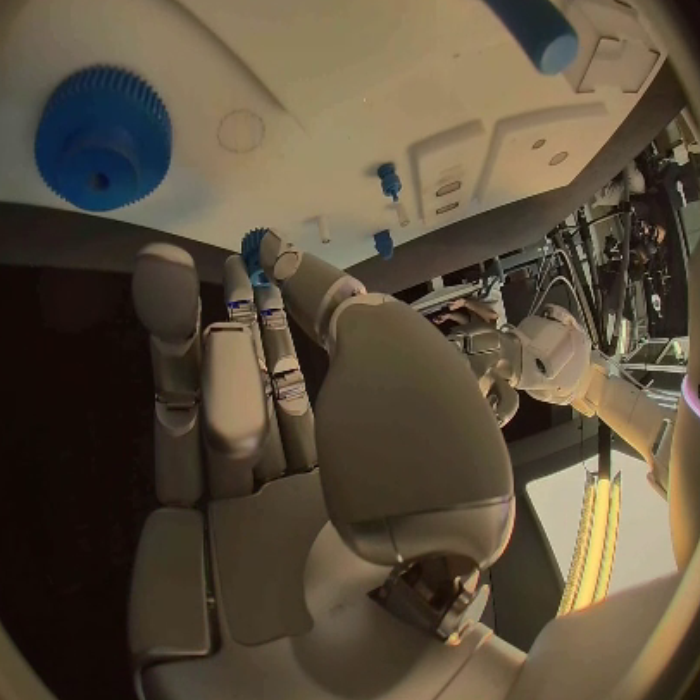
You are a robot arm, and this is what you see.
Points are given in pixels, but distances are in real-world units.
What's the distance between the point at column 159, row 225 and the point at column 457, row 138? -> 7.9 in
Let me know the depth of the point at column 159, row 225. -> 4.3 in
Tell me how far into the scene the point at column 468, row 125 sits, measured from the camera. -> 4.4 in
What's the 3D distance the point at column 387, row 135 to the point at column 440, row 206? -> 4.4 in
